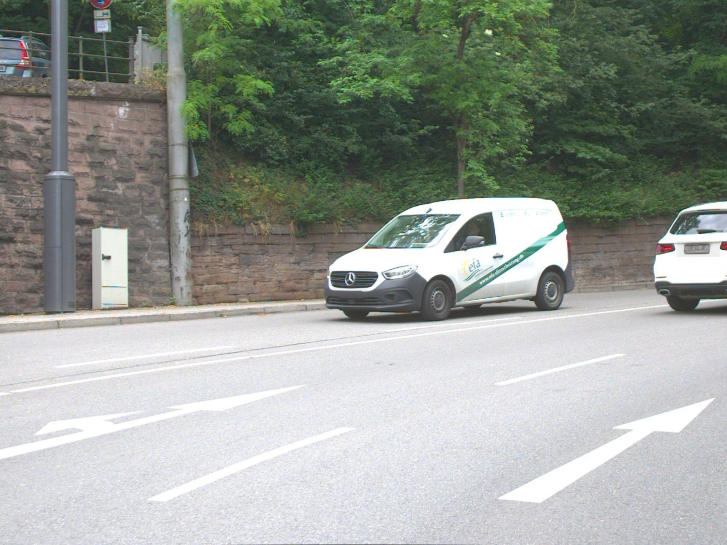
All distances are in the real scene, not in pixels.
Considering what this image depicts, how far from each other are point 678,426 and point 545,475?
233cm

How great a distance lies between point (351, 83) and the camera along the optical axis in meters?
28.3

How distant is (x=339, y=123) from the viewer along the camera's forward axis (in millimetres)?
33040

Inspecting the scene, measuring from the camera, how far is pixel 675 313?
915 inches

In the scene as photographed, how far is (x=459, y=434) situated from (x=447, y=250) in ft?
38.4

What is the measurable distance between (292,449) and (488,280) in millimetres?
13005

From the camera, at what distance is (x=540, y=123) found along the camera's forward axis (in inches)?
1343

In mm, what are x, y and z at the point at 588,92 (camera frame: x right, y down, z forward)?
(5220, -4152, 36215)

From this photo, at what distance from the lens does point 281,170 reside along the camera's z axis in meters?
31.5

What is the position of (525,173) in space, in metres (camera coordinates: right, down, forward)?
(3.72, -2.26, 35.65)

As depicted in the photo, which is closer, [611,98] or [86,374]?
[86,374]

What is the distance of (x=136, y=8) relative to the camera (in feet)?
131

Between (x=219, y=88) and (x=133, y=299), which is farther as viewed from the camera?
(x=219, y=88)

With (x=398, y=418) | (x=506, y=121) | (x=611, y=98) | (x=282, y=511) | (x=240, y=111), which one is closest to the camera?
(x=282, y=511)

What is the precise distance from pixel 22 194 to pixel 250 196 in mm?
5314

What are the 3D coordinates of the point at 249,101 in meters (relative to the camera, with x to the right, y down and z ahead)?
(-2.27, -3.38, 30.91)

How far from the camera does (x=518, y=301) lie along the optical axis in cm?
2396

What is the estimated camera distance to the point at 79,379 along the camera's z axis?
1505cm

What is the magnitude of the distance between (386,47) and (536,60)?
147 inches

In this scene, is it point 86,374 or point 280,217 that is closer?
point 86,374

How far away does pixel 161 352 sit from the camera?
17.7 metres

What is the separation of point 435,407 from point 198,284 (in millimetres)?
15861

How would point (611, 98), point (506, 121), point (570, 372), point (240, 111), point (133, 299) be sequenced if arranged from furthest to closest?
point (611, 98), point (506, 121), point (240, 111), point (133, 299), point (570, 372)
